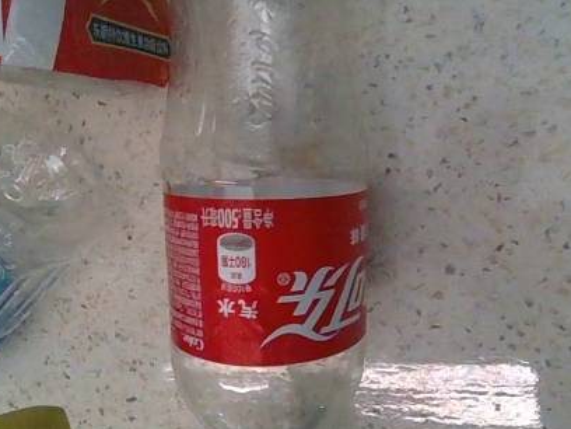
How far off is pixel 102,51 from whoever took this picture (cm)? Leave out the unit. 16.1
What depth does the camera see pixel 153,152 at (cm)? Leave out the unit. 21.7
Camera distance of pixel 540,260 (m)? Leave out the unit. 0.175
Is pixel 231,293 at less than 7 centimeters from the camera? Nope.
